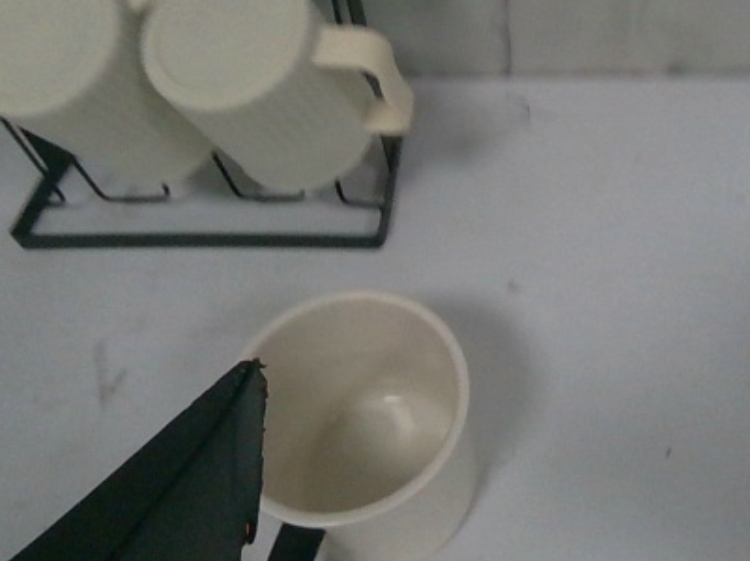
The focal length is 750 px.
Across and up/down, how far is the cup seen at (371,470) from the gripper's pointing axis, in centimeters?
left: 5.8 and down: 21.4
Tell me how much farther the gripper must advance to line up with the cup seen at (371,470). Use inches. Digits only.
6.3
